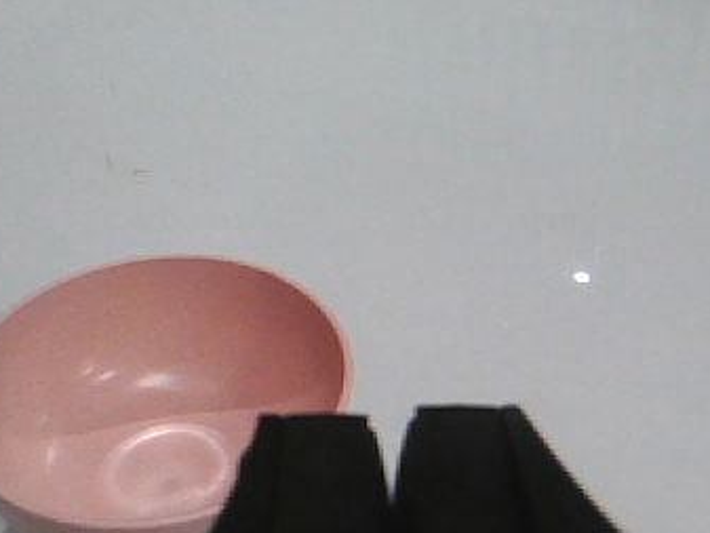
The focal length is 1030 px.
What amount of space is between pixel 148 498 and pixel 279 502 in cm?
28.7

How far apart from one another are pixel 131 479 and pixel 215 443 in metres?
0.035

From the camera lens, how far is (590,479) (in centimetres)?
40.3

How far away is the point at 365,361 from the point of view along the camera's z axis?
1.480 ft

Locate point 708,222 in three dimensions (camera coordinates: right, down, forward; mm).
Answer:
(187, -24, 548)

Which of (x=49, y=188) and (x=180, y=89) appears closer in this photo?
(x=49, y=188)

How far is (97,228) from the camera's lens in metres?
0.527

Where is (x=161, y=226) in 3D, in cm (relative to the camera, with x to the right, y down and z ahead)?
(-9.9, -2.1, 53.0)

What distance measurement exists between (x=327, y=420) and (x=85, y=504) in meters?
0.275

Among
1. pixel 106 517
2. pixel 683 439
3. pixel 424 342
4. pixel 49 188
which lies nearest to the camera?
pixel 106 517

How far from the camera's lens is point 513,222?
543mm

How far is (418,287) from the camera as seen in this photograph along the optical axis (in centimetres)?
49.4

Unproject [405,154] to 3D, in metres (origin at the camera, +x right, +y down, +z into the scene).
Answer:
(0.029, -0.065, 0.596)

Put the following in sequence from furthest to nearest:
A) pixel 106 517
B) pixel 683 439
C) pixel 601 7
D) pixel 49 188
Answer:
pixel 601 7 > pixel 49 188 > pixel 683 439 > pixel 106 517

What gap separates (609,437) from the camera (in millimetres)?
421

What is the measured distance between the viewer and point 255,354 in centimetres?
40.7

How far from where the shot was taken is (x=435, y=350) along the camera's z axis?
458mm

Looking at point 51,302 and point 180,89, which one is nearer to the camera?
point 51,302

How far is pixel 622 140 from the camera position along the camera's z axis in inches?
24.28

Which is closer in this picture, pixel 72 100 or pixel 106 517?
pixel 106 517

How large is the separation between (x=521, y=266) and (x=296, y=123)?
0.601ft

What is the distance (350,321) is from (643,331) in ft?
0.437

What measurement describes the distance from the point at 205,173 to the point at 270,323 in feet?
0.626
